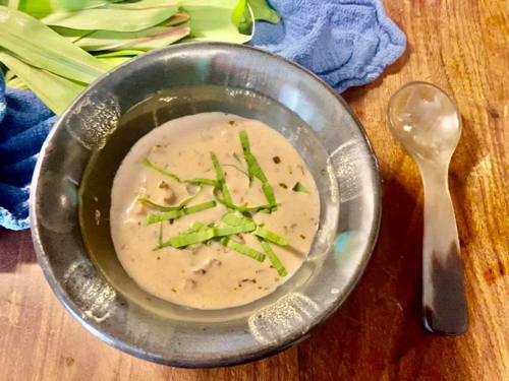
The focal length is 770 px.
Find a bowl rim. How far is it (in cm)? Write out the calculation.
Pixel: (231, 359)
Edge pixels: (36, 252), (381, 200)
Span in pixels = √((381 − 36)² + (252 − 200)²) = 349 px
Actual span ≈ 17.8 cm
Distance from the camera = focal length × actual span ÷ span in pixels = 770 × 17.8 ÷ 349 = 39.3 cm
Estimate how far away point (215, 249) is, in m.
0.433
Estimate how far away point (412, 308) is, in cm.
44.7
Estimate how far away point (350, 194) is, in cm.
43.2
